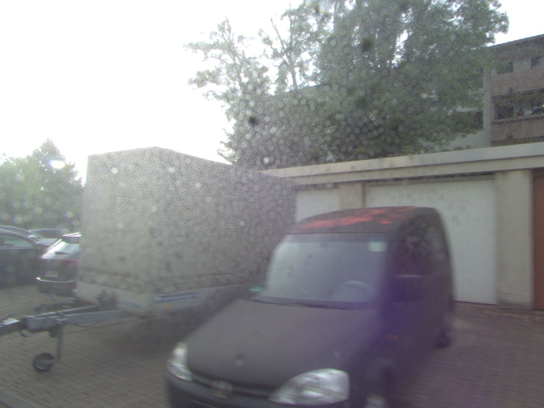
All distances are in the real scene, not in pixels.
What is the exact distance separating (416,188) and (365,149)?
29.4 ft

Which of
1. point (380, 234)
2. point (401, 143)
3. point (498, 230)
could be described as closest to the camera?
point (380, 234)

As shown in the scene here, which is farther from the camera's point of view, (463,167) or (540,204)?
(463,167)

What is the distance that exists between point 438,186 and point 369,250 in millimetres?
2127

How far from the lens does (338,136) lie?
61.1 feet

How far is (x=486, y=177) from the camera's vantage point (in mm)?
6656

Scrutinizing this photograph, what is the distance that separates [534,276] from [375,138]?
1465 centimetres

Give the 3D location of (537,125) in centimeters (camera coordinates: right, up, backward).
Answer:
(1544, 443, -2198)

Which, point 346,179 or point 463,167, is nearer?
point 463,167

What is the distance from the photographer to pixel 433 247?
4277 millimetres

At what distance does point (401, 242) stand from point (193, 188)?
9.11ft

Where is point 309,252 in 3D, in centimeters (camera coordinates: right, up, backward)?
(46, -57, -473)

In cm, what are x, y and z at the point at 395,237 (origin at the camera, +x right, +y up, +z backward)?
(113, -30, -351)

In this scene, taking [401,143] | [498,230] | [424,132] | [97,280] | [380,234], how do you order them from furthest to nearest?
[401,143] → [424,132] → [498,230] → [97,280] → [380,234]

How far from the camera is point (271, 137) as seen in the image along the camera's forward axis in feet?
59.9

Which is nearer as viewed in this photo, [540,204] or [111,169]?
[111,169]

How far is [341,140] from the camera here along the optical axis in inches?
717

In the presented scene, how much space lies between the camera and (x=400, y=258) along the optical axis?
11.3 feet

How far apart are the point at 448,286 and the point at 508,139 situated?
22560mm

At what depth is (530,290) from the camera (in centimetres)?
607

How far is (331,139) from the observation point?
58.2 feet

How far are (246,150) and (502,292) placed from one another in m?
12.0

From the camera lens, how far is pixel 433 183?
7.23 m
